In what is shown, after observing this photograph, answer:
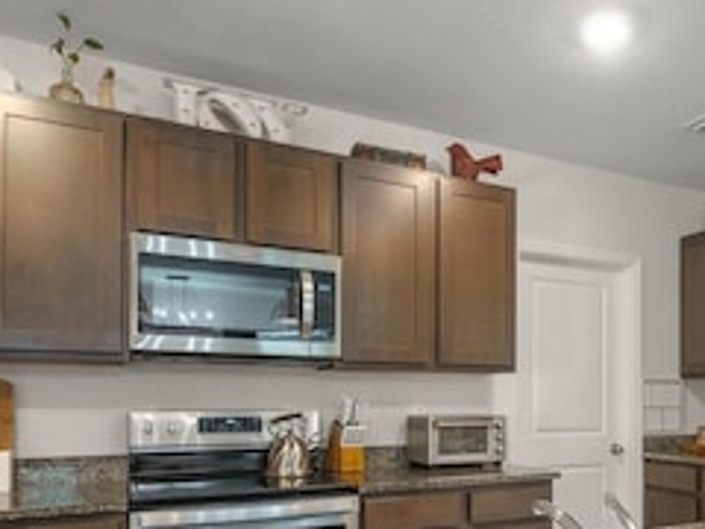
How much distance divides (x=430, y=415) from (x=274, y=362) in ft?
2.50

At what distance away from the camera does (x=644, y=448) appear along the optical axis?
3.64 m

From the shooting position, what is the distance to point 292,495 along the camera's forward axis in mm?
2377

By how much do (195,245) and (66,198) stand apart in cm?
42

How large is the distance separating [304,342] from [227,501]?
0.69 metres

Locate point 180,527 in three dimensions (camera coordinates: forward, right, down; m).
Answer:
(2.22, -0.53, 0.87)

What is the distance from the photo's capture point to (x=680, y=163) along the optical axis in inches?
146

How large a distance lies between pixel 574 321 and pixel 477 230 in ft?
3.36

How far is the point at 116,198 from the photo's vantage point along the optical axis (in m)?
2.67

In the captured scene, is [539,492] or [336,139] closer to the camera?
[539,492]

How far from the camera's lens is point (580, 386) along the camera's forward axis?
368cm

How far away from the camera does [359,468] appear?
2837 mm

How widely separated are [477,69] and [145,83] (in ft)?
4.36

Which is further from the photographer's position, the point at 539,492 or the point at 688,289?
the point at 688,289

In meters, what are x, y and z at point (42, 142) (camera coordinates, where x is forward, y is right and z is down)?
(2.64, -0.98, -0.35)

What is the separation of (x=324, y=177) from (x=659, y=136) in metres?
1.72

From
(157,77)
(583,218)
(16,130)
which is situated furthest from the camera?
(583,218)

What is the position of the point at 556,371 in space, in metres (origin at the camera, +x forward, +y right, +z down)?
(3.64, 1.17, 0.61)

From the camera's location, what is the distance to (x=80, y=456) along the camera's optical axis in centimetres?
276

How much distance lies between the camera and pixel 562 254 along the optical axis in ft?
12.2

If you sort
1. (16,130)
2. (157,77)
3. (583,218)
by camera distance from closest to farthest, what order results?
(16,130), (157,77), (583,218)

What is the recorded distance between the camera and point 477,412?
3.35 m

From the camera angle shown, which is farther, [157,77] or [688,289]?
[688,289]
